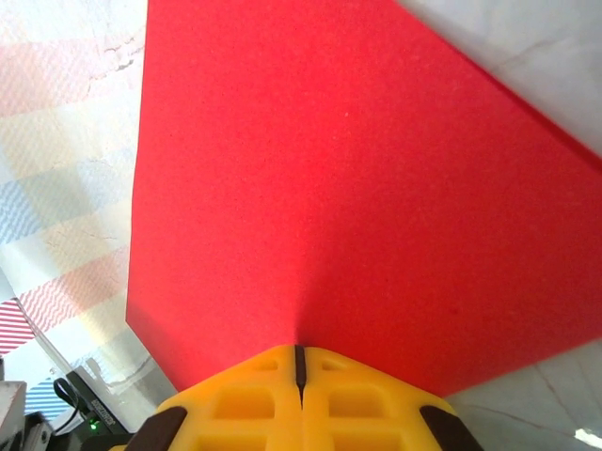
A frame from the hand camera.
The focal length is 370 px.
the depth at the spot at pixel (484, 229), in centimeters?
Estimated at 4.9cm.
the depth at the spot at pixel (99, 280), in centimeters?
Estimated at 19.5cm.
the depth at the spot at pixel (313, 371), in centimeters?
Estimated at 7.4cm.
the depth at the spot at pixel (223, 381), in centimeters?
Estimated at 7.1cm.
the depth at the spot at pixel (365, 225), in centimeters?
Estimated at 6.3cm.
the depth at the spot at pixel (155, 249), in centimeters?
Estimated at 12.6cm.
